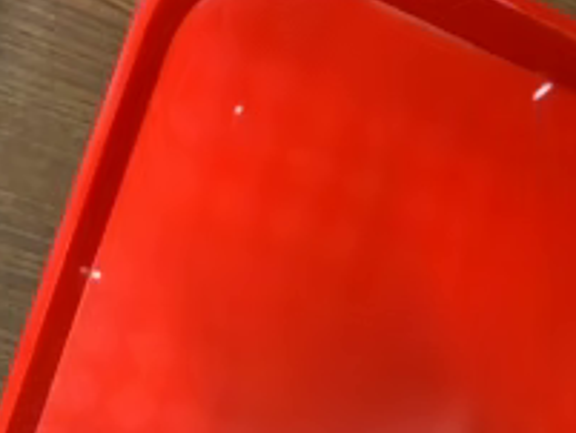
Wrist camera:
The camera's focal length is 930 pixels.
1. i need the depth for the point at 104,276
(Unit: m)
0.244 metres
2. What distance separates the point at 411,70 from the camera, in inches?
10.5 inches
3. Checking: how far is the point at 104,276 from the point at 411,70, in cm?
10.4 centimetres
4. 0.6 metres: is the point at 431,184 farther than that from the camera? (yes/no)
No
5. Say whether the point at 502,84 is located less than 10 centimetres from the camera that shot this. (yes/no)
No
